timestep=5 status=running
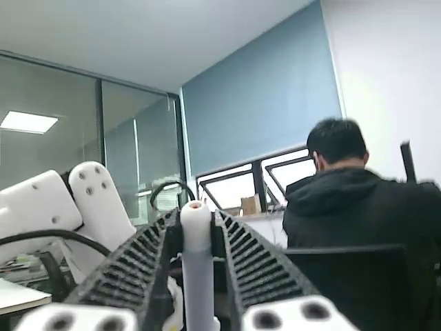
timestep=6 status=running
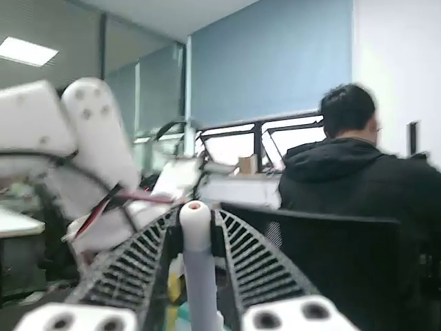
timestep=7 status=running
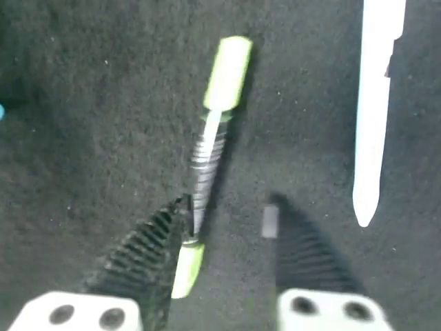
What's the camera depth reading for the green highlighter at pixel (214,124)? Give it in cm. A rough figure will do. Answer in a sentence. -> From the lens, the green highlighter at pixel (214,124) is about 13cm away.
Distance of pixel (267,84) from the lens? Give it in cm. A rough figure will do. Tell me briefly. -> Pixel (267,84) appears at a camera distance of 13cm.
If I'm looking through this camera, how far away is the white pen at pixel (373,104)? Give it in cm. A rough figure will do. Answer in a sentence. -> The scene depth at the white pen at pixel (373,104) is 13cm.
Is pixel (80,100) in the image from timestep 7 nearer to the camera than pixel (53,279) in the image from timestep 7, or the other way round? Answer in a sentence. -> The nearer to the camera, of pixel (53,279) in the image from timestep 7 and pixel (80,100) in the image from timestep 7, is pixel (80,100) in the image from timestep 7.
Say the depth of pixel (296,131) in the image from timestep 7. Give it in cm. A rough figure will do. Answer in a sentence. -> The camera sees pixel (296,131) in the image from timestep 7 at a depth of 14cm.
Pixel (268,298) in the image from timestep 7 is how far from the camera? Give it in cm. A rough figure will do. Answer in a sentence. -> Relative to the camera, pixel (268,298) in the image from timestep 7 sits at a depth of 19cm.
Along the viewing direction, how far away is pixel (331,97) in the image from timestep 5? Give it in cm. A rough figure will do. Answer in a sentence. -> Pixel (331,97) in the image from timestep 5 appears at a camera distance of 227cm.
